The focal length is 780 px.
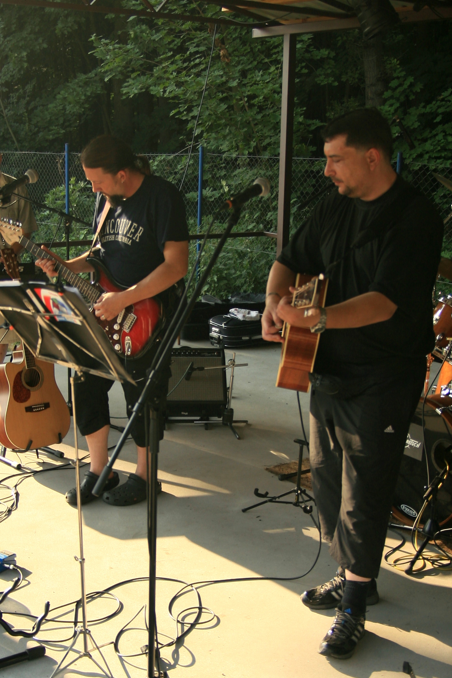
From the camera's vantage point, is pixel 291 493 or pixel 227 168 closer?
pixel 291 493

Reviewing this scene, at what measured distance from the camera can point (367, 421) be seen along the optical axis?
9.53 ft

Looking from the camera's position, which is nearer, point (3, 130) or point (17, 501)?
point (17, 501)

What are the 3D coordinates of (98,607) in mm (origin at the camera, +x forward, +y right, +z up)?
(3153, -532, -1121)

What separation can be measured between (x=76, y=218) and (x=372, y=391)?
5.65 ft

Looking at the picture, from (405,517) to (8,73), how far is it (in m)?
14.3

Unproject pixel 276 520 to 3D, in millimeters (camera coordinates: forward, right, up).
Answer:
(4079, 270, -963)

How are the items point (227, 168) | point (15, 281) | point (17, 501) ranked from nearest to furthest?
point (15, 281), point (17, 501), point (227, 168)

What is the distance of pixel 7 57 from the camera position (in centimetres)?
1671

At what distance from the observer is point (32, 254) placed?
3.69 meters

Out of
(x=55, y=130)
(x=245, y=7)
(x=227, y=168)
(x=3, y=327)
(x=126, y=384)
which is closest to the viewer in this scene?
(x=126, y=384)

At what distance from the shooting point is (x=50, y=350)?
274 centimetres

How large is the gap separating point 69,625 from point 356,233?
74.8 inches

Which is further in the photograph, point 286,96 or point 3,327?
point 286,96

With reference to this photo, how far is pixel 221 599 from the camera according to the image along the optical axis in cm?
328

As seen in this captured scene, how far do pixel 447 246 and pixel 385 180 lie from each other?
843cm

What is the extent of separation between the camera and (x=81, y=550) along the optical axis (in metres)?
2.67

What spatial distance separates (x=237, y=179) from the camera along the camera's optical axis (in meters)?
12.3

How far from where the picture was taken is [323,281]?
9.58 ft

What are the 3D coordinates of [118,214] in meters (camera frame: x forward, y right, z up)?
(3.95, -0.54, 0.62)

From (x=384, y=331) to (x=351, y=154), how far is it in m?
0.63

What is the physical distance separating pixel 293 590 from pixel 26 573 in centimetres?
120

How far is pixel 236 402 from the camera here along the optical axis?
608 centimetres
